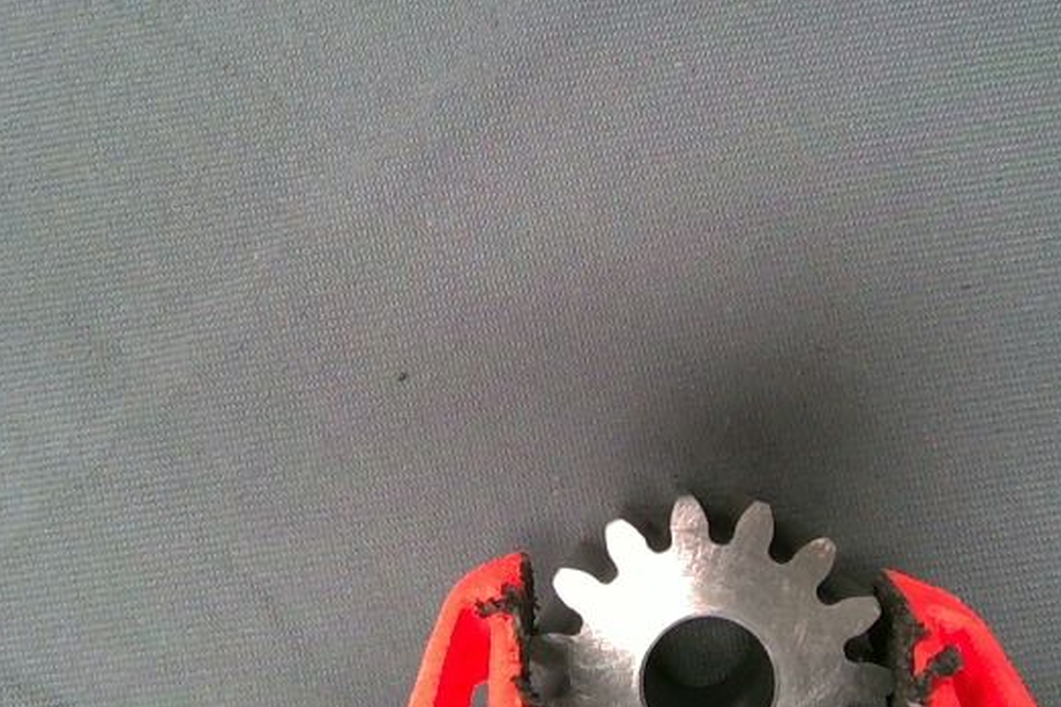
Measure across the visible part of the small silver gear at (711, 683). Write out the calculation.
Actual span ~ 3.4 cm
Endpoints: (559, 695), (882, 670)
Span in pixels = sqrt((882 - 559)**2 + (695 - 670)**2) = 324 px
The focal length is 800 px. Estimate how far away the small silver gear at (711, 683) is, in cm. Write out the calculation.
Distance = focal length * actual span / span in pixels = 800 * 3.4 / 324 = 8.4 cm
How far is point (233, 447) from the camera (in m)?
0.118
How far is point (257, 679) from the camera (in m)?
0.116
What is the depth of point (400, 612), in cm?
11.5
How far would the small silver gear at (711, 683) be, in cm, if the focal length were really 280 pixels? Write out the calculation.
Distance = focal length * actual span / span in pixels = 280 * 3.4 / 324 = 2.9 cm
